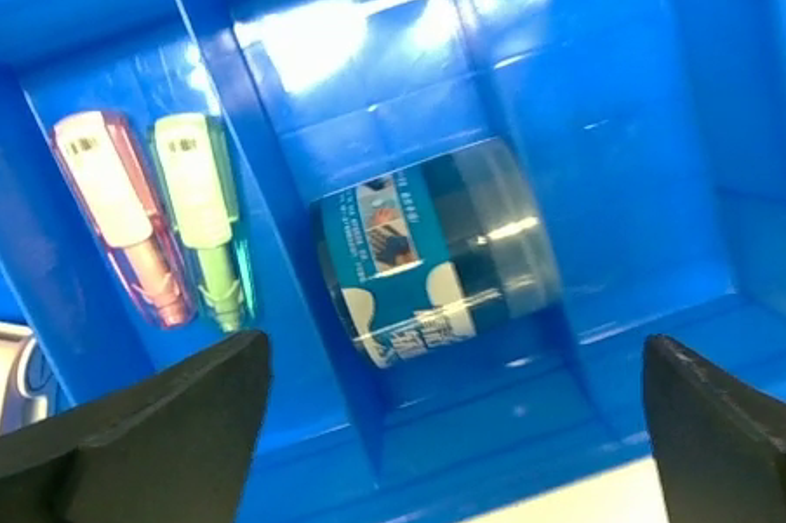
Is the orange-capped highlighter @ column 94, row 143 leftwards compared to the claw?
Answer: Yes.
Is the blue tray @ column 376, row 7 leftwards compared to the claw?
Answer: Yes.
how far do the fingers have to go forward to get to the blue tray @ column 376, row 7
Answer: 15.3 centimeters.
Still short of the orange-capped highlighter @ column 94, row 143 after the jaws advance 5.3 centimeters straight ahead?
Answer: Yes.
